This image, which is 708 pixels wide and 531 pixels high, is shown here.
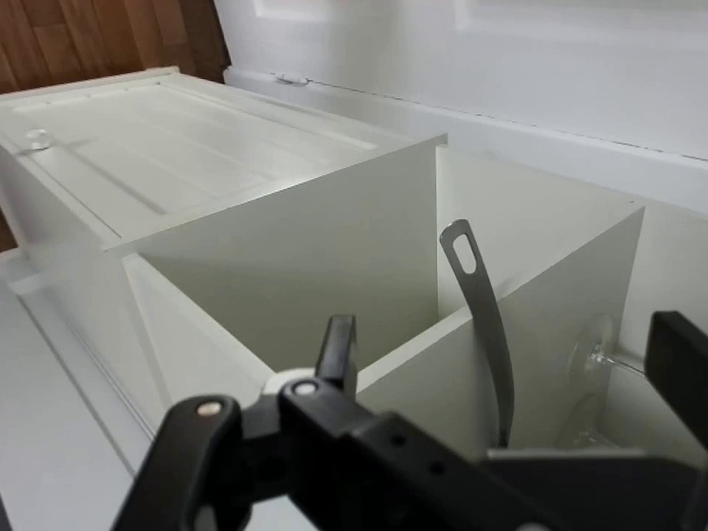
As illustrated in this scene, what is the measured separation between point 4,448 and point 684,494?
0.81 metres

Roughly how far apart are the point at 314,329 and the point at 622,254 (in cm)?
32.5

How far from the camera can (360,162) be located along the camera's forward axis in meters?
0.56

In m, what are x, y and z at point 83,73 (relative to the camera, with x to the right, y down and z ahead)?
(-0.533, -0.382, 1.127)

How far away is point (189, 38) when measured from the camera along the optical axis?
1.25m

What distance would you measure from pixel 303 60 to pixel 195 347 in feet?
2.82

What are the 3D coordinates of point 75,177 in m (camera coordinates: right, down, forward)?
(-0.306, -0.098, 0.628)

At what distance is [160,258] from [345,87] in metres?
0.66

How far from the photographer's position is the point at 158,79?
1.14m

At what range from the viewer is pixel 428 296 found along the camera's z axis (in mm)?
716

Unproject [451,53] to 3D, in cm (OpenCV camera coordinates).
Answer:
(14.4, -31.1, 78.5)

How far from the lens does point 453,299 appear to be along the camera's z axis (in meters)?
0.70

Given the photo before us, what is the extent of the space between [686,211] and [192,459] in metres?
0.46

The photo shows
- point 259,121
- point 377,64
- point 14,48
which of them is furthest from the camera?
point 14,48

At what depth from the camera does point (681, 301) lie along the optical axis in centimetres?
45.4

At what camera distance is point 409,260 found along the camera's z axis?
663 millimetres

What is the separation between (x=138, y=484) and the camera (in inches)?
3.59

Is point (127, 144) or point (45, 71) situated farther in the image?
point (45, 71)

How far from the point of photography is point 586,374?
498 millimetres

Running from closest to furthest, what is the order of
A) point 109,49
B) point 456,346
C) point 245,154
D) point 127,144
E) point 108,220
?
point 456,346 < point 108,220 < point 245,154 < point 127,144 < point 109,49

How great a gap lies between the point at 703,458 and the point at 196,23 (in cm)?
124.9

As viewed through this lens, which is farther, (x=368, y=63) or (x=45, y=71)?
(x=45, y=71)

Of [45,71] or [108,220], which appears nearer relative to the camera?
[108,220]
